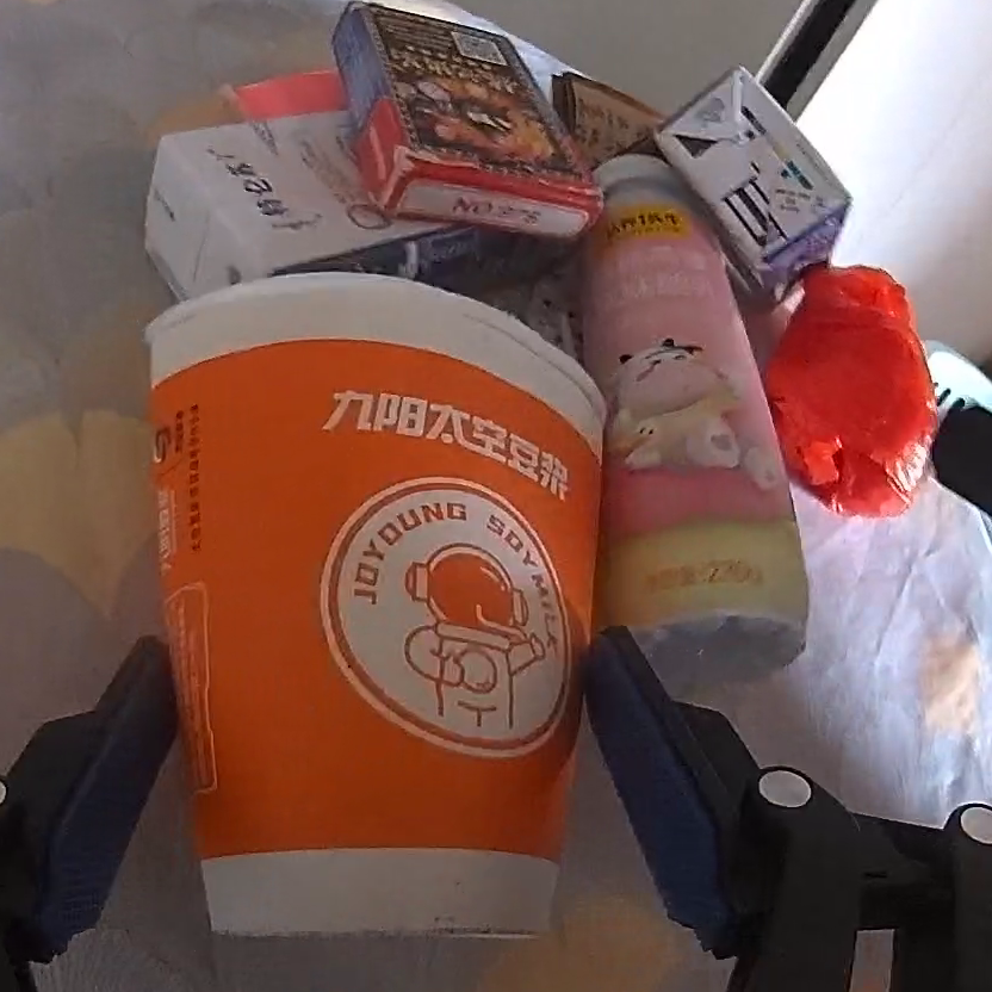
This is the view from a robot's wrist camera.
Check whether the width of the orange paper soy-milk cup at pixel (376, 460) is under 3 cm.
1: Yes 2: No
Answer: 2
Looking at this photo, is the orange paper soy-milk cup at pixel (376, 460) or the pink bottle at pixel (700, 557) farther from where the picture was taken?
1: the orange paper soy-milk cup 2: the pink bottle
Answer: 2
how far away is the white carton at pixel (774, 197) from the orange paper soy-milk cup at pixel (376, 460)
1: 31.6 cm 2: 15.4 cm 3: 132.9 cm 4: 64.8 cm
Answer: 2
